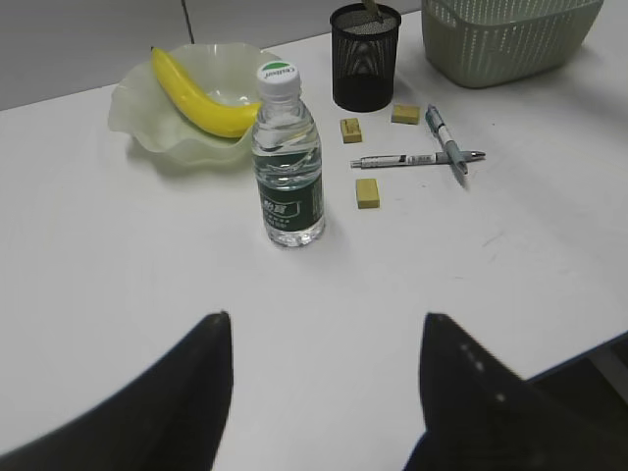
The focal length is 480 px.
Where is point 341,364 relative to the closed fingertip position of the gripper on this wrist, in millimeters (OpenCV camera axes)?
(18, 78, 253)

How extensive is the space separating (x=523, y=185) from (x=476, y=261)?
118 mm

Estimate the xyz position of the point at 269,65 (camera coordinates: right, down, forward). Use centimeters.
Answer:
(-3.3, -11.1, 35.4)

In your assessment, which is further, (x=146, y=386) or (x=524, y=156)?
(x=524, y=156)

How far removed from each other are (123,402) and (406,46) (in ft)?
2.316

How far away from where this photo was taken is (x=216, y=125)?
0.553m

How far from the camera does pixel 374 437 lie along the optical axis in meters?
0.336

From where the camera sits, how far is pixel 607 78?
0.624 metres

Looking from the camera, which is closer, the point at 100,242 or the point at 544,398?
the point at 544,398

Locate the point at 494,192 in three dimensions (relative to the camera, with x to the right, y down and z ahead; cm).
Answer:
(18.3, -2.5, 49.3)

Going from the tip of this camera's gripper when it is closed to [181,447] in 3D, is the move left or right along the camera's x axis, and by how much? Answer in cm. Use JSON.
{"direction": "left", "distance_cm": 2.5}

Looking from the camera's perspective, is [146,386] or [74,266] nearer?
[146,386]

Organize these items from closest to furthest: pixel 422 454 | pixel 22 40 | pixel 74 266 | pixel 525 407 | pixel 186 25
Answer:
pixel 525 407 < pixel 422 454 < pixel 74 266 < pixel 22 40 < pixel 186 25

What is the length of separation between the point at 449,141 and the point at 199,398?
485 mm

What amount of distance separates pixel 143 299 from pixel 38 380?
96 millimetres

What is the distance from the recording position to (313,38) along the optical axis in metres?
0.734

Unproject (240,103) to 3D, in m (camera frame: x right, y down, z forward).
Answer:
(-0.094, -0.146, 0.619)

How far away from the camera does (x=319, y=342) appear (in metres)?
0.386

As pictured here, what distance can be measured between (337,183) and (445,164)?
0.399 ft

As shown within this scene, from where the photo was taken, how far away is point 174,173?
53.5 cm

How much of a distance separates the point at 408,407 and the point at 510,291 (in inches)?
5.44

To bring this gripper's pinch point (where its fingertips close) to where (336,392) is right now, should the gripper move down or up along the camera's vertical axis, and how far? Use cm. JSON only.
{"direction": "down", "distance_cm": 9.4}

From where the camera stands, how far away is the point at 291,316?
40.3 cm

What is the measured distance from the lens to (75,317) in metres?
0.413

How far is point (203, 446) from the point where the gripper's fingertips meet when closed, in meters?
0.036

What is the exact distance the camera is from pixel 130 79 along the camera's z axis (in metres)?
0.577

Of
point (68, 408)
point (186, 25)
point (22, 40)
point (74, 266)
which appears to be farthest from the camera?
point (186, 25)
